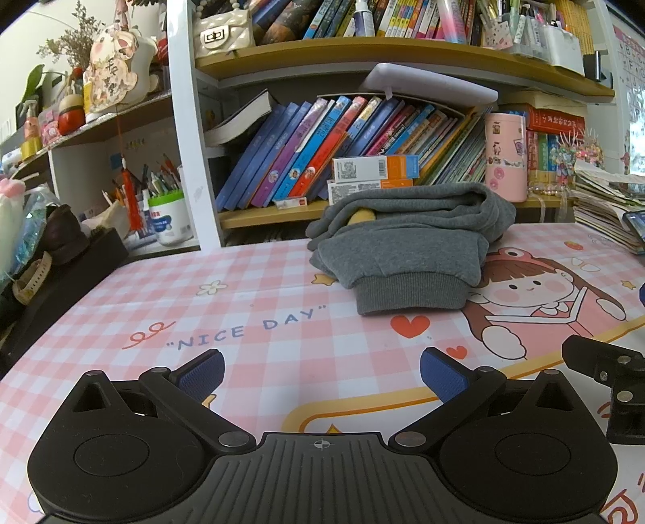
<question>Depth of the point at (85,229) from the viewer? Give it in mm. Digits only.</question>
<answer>450</answer>
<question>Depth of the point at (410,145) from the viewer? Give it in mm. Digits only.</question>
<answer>508</answer>
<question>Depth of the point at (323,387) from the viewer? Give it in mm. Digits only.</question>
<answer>196</answer>
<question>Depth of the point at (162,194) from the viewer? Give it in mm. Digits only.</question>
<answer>592</answer>
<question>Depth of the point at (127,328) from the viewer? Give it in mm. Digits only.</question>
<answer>284</answer>
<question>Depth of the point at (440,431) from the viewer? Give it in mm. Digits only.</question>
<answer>61</answer>
